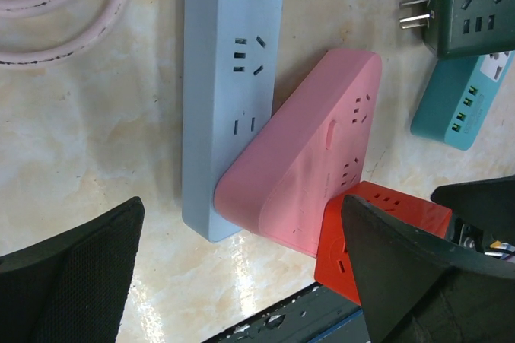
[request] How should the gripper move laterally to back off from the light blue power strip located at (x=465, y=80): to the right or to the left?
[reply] left
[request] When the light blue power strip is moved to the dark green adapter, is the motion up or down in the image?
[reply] up
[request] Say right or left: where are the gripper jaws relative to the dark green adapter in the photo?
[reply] left
